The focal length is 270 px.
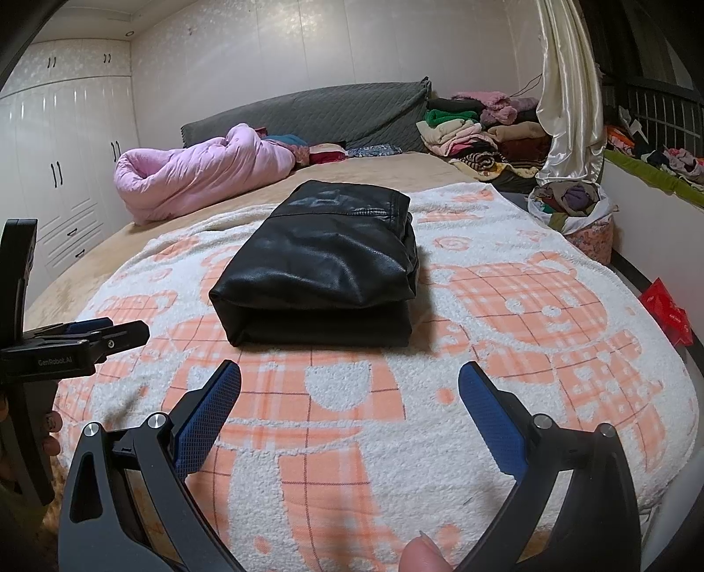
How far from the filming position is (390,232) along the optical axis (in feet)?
0.92

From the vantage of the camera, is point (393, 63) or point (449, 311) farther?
point (393, 63)

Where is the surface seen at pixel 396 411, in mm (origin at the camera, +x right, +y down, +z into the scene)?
(37, 97, 201)

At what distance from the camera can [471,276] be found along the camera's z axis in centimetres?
33.2

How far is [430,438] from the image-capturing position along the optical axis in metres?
0.17

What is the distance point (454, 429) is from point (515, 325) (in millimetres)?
135

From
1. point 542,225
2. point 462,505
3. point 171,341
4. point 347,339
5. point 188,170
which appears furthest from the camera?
point 188,170

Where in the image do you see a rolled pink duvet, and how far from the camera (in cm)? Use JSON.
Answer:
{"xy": [198, 172], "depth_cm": 94.2}

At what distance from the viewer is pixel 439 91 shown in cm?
170.9

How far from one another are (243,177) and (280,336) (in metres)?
1.05

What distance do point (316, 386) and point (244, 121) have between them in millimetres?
2329

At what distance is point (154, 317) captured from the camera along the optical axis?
34.5 centimetres

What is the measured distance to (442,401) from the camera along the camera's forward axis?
0.20 m

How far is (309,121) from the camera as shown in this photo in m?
1.80

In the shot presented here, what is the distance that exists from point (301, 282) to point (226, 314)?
0.324ft

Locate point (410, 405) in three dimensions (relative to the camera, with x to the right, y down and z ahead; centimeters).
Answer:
(4.9, 9.3, 20.2)

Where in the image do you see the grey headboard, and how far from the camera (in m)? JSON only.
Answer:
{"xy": [308, 110], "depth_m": 1.774}

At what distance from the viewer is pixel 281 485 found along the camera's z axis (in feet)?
0.50

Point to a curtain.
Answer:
(568,88)

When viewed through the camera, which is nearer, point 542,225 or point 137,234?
point 542,225
